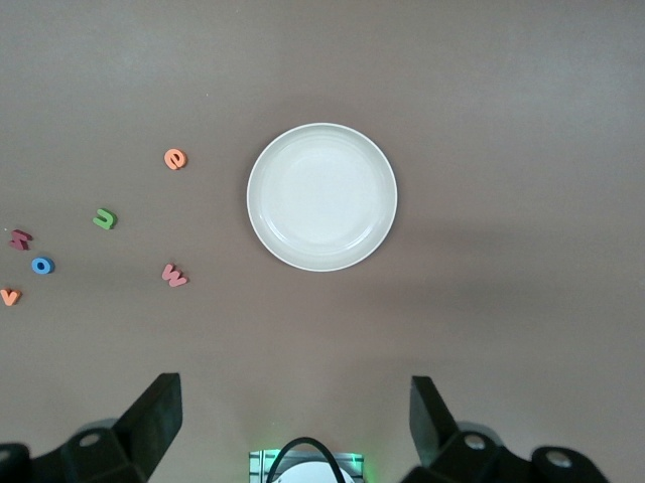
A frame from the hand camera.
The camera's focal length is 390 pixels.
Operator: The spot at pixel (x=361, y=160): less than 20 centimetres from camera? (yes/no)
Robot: no
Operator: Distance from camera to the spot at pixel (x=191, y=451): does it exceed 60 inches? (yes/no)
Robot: no
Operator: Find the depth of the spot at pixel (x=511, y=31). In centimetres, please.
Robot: 48.3 centimetres from the camera.
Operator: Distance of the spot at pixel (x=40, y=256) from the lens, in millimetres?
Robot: It's roughly 553 millimetres from the lens.
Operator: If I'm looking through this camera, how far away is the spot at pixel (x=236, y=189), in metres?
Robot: 0.532 metres or so.
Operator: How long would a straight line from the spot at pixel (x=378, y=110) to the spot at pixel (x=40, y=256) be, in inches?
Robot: That's roughly 20.3 inches.
